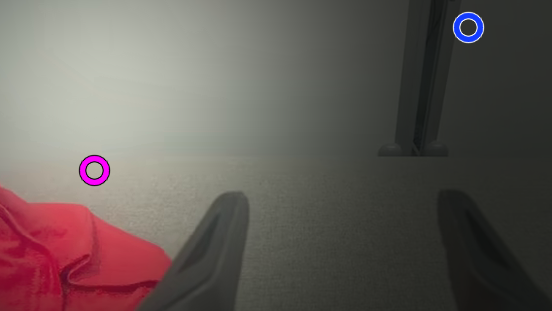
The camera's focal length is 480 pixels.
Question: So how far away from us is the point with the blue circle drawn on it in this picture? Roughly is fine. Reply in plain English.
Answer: The depth at the point with the blue circle drawn on it is 67 centimetres.

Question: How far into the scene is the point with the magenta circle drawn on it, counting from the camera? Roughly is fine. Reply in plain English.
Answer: By my estimate, the point with the magenta circle drawn on it is 48 centimetres from the camera.

